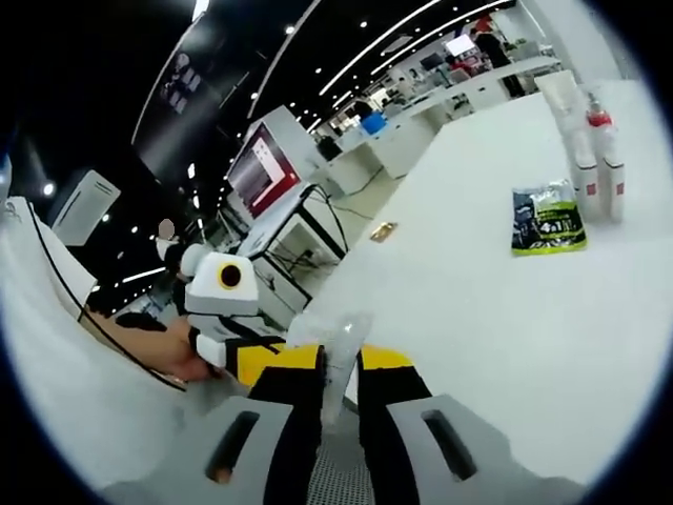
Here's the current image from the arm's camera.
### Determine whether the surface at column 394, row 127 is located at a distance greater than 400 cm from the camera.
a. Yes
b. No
b

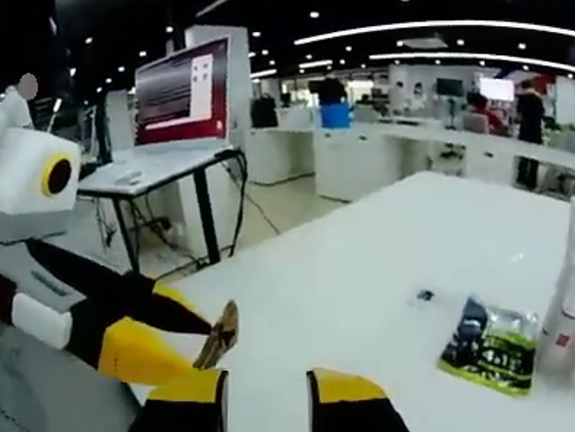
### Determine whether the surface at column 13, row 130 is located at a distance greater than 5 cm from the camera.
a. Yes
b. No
a

